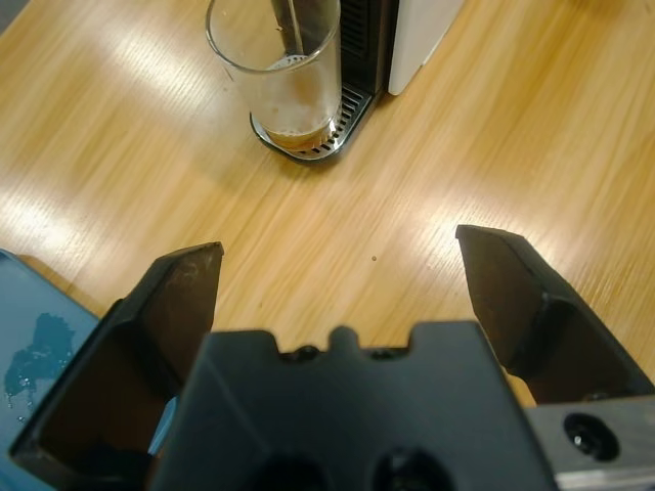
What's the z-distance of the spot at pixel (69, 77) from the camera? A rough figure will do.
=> 29 centimetres
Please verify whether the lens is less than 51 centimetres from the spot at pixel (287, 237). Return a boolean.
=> true
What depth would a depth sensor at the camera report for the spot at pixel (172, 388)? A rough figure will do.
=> 9 centimetres
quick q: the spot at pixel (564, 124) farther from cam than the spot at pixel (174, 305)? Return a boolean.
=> true
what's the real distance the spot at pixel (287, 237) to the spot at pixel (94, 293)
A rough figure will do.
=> 17 centimetres
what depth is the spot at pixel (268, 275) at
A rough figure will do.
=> 25 centimetres
